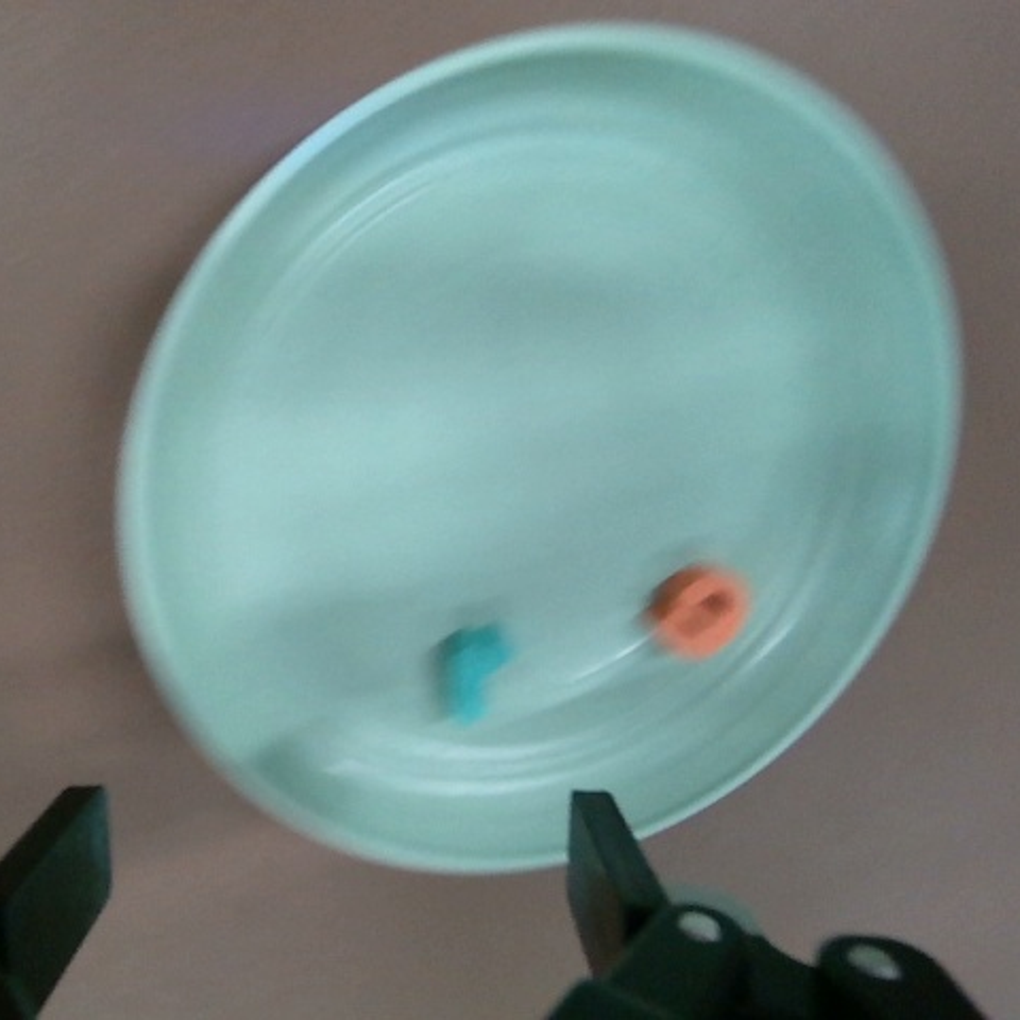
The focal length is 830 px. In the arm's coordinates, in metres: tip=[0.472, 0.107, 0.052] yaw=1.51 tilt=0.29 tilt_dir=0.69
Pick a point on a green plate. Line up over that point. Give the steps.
Green plate: pixel (581, 319)
Where the gripper would land: (317, 685)
Error right in the image: about 0.066 m
Error up in the image: about 0.089 m
Image right, in the arm's axes = (cos(yaw), sin(yaw)) = (cos(1.51), sin(1.51)) = (0.061, 0.998)
Image up, in the arm's axes = (-sin(yaw), cos(yaw)) = (-0.998, 0.061)
Move = error right * image right + error up * image up = 0.066 * (0.061, 0.998) + 0.089 * (-0.998, 0.061) = (-0.085, 0.071) m
Target = tip + move = (0.472, 0.107) + (-0.085, 0.071) = (0.387, 0.178) m
Length of the move = sqrt((-0.085)^2 + 0.071^2) = 0.111 m
Already lined up (within 0.02 m)? 0.111 >= 0.02, so no
